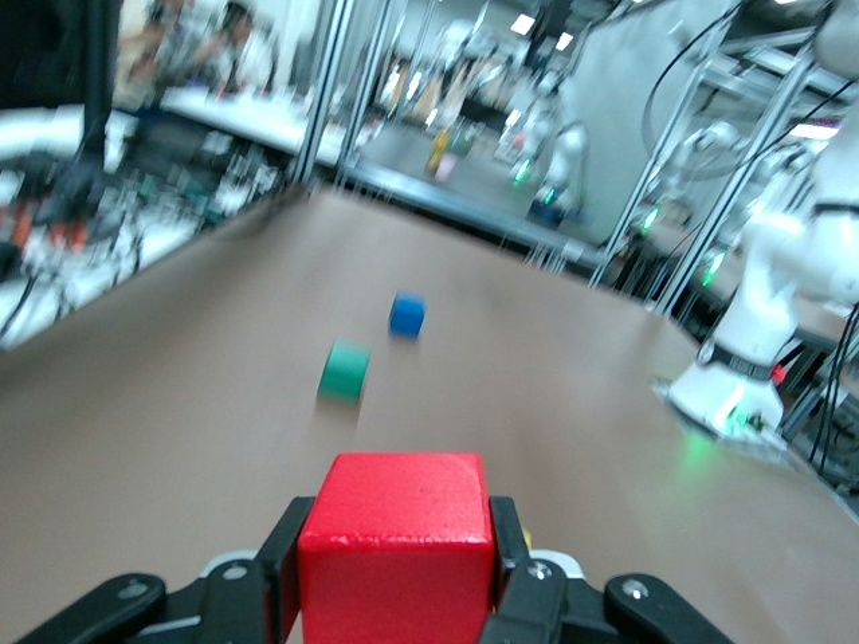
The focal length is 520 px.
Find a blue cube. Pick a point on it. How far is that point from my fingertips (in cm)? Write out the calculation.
Where the fingertips would meet: pixel (401, 524), depth ≈ 16.4 cm
Blue cube: pixel (410, 307), depth ≈ 84.5 cm
Ahead = object depth - fingertip depth = 84.5 - 16.4 = 68.1 cm
Right of the fingertips ≈ -2.8 cm
Down from the fingertips ≈ -9.5 cm
Total distance = √(ahead² + right² + down²) = √(68.1² + (-2.8)² + (-9.5)²) = 68.8 cm
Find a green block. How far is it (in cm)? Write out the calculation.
Location: (346, 362)
Edge pixels: (338, 396), (352, 345)
Span in pixels = √((352 - 338)² + (396 - 345)²) = 53 px
Physical span ≈ 6.9 cm
Depth = focal length · physical span / span in pixels = 520 · 6.9 / 53 = 67.7 cm
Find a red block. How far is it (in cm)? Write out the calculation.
Location: (397, 540)
Edge pixels: (299, 548), (494, 548)
Span in pixels = 494 - 299 = 195 px
Physical span ≈ 4.5 cm
Depth = focal length · physical span / span in pixels = 520 · 4.5 / 195 = 12.0 cm
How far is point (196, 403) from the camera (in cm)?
56.2
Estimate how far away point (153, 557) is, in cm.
39.7
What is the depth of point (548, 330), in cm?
116.2
